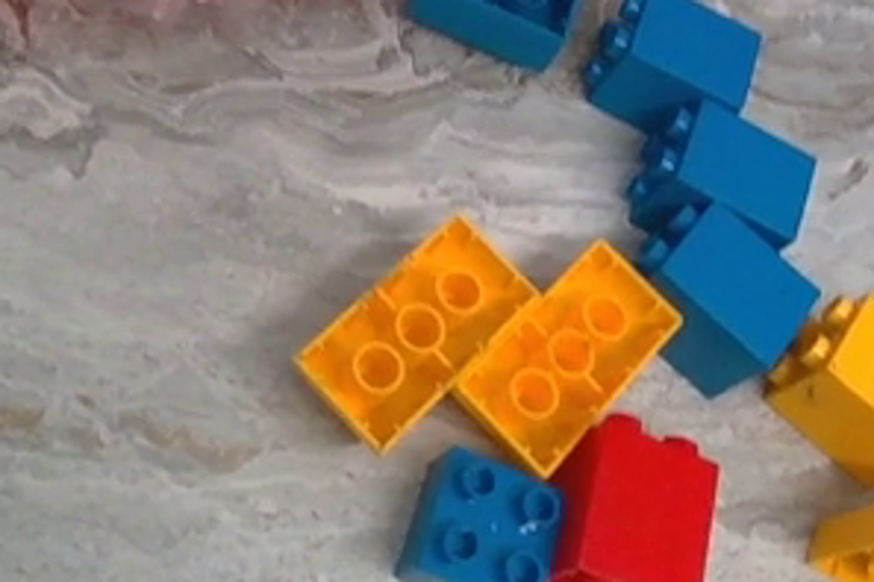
Prompt: Which side of the studs-up blue brick at pixel x=489, y=518, right or left in the camera view, faces away from the blue lego at pixel x=672, y=54?
a. right b. left
Response: b. left

Prompt: A speaker who always confuses left and right asks for 'the right one' of the blue lego at pixel x=672, y=54 and the studs-up blue brick at pixel x=489, y=518 in this picture. Which do they actually want, the blue lego at pixel x=672, y=54 or the studs-up blue brick at pixel x=489, y=518?
a. the studs-up blue brick b. the blue lego
Response: a. the studs-up blue brick

Prompt: If your eyes travel up the frame, which of the blue lego at pixel x=672, y=54 or the studs-up blue brick at pixel x=489, y=518 is the final one they meet?
a. the blue lego b. the studs-up blue brick
Response: a. the blue lego

